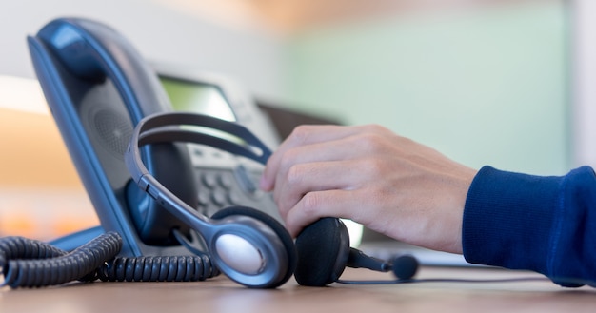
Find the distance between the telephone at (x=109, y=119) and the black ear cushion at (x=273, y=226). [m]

0.239

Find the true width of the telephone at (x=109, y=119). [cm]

23.6

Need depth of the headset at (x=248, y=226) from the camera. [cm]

65.8

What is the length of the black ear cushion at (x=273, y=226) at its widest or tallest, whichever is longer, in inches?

2.1

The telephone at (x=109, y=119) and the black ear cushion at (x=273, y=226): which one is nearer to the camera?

black ear cushion

